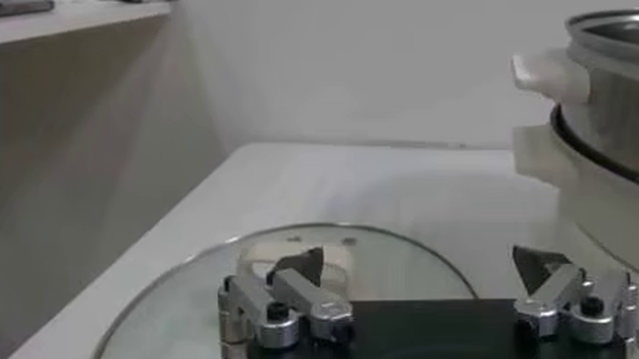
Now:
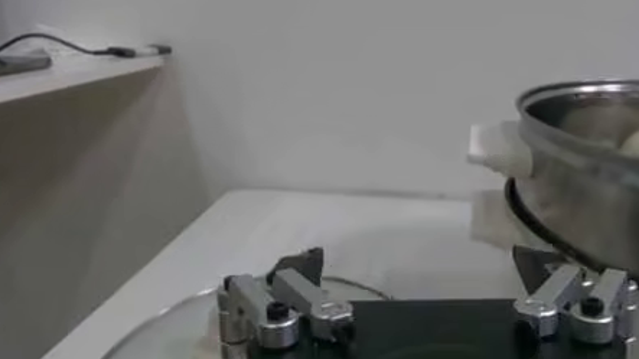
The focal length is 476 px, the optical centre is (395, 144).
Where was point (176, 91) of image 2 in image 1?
[185, 40]
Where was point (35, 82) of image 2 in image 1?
[38, 24]
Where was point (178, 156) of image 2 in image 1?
[189, 108]
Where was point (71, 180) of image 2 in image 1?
[81, 136]
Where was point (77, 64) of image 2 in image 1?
[81, 8]
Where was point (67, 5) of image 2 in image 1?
out of view
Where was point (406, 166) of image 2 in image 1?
[425, 114]
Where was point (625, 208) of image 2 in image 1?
out of view
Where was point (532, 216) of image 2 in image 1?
[587, 146]
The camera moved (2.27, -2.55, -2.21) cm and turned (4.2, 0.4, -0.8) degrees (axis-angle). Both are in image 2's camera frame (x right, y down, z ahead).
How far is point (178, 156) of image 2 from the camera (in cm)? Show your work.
Match in image 1: (189, 108)
Lens distortion: small
With the camera's turn undone = (189, 108) rotated by (-4.2, -0.4, 0.8) degrees = (186, 140)
Parallax in y = 140 - 156 = -16 px
Pixels from centre = 140 - 144 = -4 px
Depth = (focal length * move down - pixels from centre * move ahead) / parallax = (476 * (-2.55) - (-4) * (-2.21)) / (-16) = (-1213.8 - 8.84) / (-16) = -1222.64 / (-16) = 76.4 cm
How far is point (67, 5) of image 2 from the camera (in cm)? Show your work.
Match in image 1: out of view, so can't triangulate
Depth ≈ 71.6 cm
